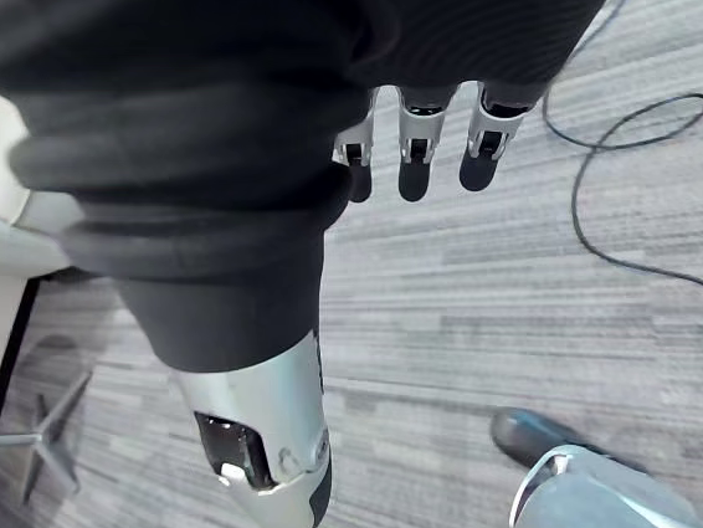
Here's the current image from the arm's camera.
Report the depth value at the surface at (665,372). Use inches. 18.6
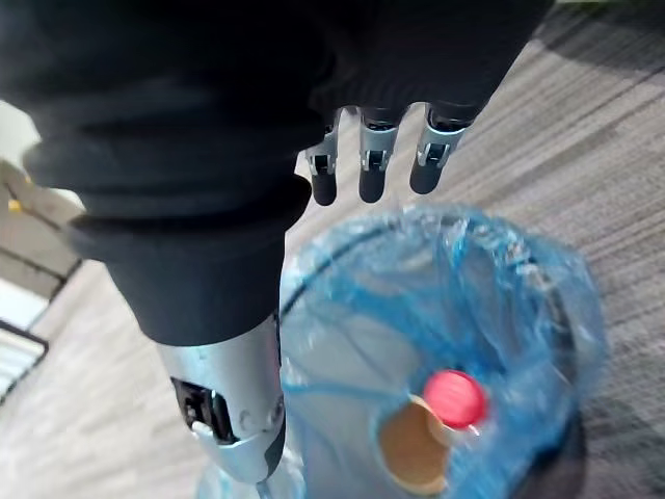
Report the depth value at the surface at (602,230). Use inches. 17.2
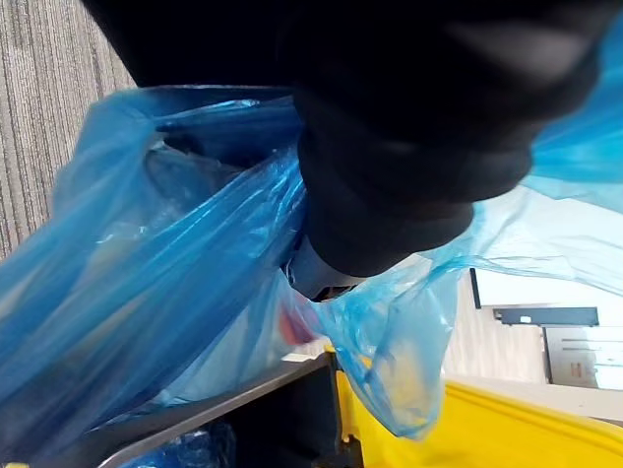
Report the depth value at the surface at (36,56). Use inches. 20.4
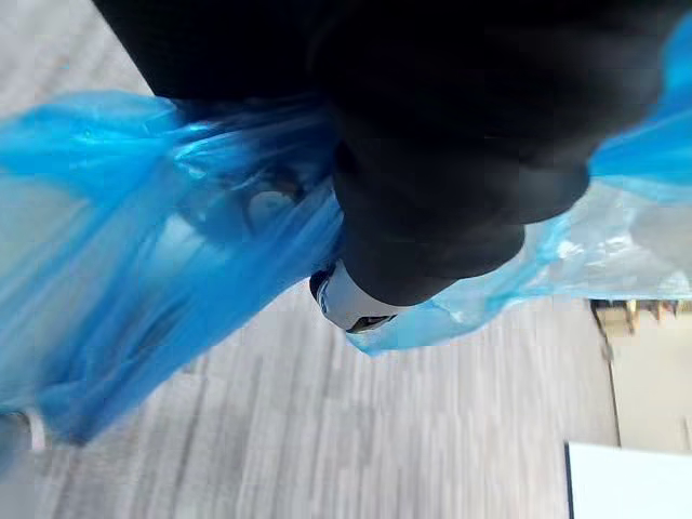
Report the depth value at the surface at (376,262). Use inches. 3.6
